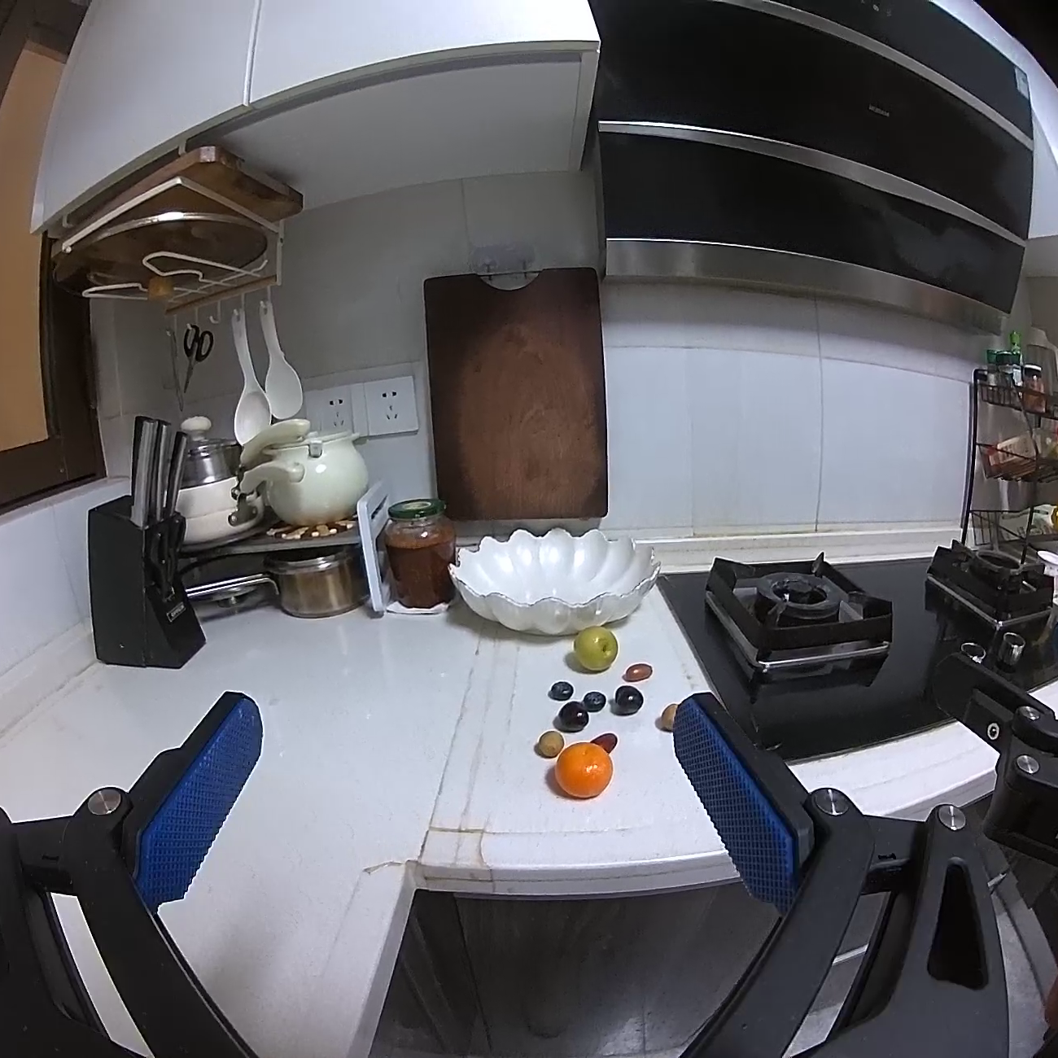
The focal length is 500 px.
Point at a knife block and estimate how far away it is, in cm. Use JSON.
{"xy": [145, 618], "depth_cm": 55.6}
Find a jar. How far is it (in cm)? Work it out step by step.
Pixel: (421, 534)
Edge pixels: (419, 499), (419, 608)
Size in the image = 608 - 499 = 109 px
Actual size ~ 15.5 cm
Depth = focal length * actual size / size in the image = 500 * 15.5 / 109 = 71.1 cm
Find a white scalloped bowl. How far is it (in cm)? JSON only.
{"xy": [556, 582], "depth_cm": 75.5}
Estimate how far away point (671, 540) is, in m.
0.783
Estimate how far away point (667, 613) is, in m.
0.631
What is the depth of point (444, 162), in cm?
57.1
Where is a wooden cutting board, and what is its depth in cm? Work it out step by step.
Pixel: (515, 361)
Edge pixels: (431, 401), (604, 391)
Size in the image = sqrt((604 - 431)**2 + (401 - 391)**2) = 173 px
Actual size ~ 26.4 cm
Depth = focal length * actual size / size in the image = 500 * 26.4 / 173 = 76.3 cm
